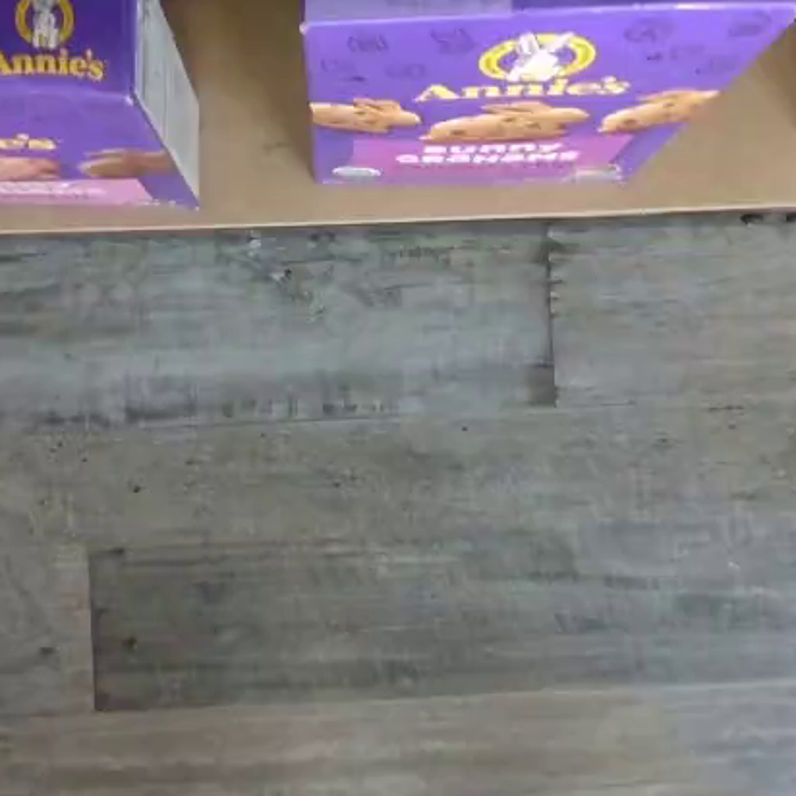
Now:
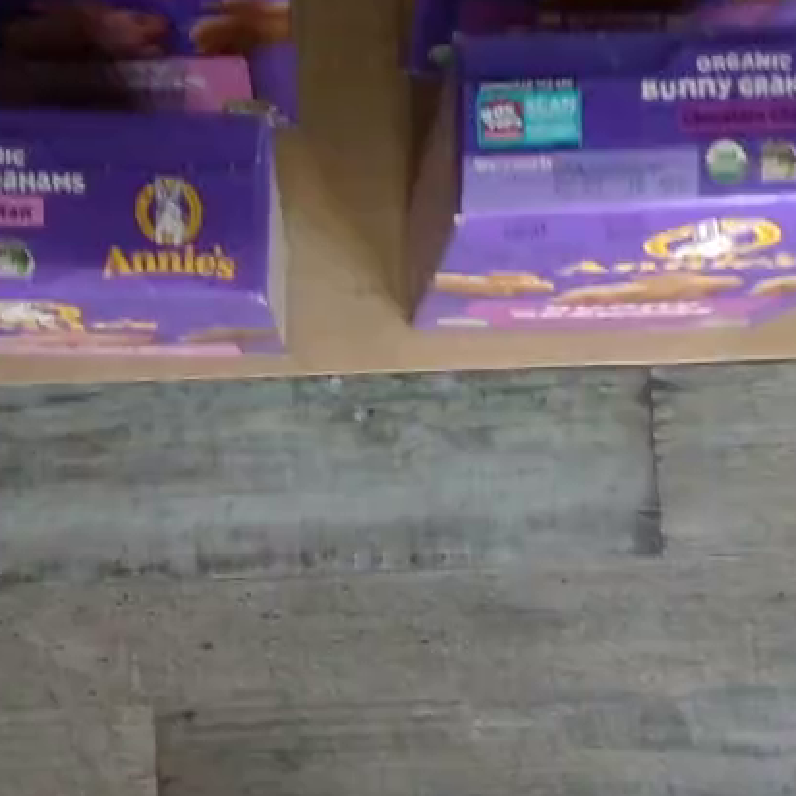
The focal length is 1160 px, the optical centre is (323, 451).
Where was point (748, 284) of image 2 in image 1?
[595, 119]
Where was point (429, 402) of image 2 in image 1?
[343, 264]
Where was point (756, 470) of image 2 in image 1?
[643, 326]
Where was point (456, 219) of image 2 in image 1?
[302, 28]
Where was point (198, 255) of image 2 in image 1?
[71, 58]
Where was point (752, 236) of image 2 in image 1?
[570, 54]
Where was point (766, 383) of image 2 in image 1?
[654, 245]
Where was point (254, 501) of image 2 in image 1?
[179, 356]
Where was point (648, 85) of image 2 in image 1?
out of view
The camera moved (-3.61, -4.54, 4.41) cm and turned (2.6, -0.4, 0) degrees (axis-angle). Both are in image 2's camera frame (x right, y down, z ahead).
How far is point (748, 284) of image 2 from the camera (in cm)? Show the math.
Match in image 1: (595, 119)
Lens distortion: small
Corrected for the turn = (595, 119) rotated by (-2.6, 0.4, 0) degrees = (600, 175)
Disparity in x = 600 − 748 = -148 px
Pixels from centre = 600 − 323 = 277 px
Depth = (focal length × move right − pixels from centre × move ahead) ÷ disparity = (1160 × (-3.61) − 277 × 4.41) ÷ (-148) = (-4187.6 − 1221.57) ÷ (-148) = -5409.17 ÷ (-148) = 36.5 cm
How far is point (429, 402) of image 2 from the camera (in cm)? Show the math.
Match in image 1: (343, 264)
Lens distortion: small
Corrected for the turn = (343, 264) rotated by (-2.6, 0.4, 0) degrees = (351, 318)
Disparity in y = 318 − 402 = -84 px
Pixels from centre = 318 − 451 = -133 px
Depth = (focal length × move down − pixels from centre × move ahead) ÷ disparity = (1160 × (-4.54) − (-133) × 4.41) ÷ (-84) = (-5266.4 − (-586.53)) ÷ (-84) = -4679.87 ÷ (-84) = 55.7 cm
